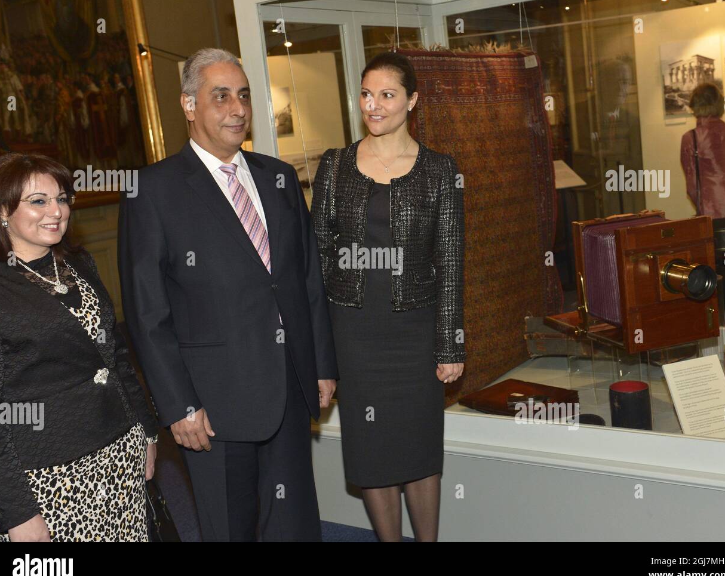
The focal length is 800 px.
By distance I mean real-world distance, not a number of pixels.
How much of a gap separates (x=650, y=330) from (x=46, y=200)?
2.44m

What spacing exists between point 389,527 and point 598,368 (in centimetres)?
123

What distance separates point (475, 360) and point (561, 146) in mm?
1125

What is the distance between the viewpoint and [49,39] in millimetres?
8220

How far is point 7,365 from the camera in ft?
7.42

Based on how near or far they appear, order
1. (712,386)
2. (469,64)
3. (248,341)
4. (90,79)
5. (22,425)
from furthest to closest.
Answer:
1. (90,79)
2. (469,64)
3. (712,386)
4. (248,341)
5. (22,425)

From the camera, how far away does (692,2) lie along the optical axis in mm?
3251

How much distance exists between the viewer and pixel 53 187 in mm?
2404

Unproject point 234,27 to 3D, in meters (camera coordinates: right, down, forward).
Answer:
(-1.53, -3.11, 9.55)

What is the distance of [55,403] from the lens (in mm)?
2342

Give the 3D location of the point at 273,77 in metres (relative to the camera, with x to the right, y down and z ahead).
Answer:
(-0.45, -1.06, 4.01)

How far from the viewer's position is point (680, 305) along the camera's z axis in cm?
339

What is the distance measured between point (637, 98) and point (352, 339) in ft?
5.42

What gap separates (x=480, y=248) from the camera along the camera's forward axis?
401 cm

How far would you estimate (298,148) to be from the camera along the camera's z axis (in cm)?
406

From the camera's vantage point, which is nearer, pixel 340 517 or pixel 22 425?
pixel 22 425

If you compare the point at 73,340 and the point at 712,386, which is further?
the point at 712,386

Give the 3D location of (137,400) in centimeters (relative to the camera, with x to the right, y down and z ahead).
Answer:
(-75, 38, 269)

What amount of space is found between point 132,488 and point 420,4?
8.62 ft

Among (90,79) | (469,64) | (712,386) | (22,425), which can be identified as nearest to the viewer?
(22,425)

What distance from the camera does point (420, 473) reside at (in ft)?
10.4

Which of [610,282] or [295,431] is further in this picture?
[610,282]

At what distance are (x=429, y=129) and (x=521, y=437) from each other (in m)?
1.49
